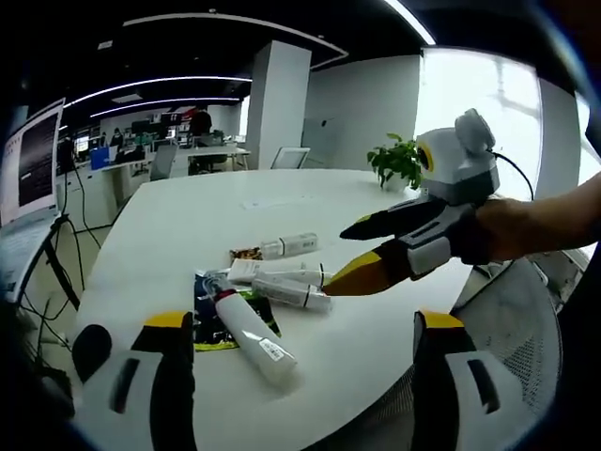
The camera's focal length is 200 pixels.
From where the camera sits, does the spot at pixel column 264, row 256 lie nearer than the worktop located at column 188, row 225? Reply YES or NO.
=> YES
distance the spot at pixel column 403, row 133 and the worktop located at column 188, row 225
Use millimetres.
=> Just about 2804 millimetres.
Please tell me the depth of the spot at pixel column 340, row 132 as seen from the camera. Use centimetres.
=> Roughly 321.0 centimetres.
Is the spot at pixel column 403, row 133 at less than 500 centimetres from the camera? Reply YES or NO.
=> YES
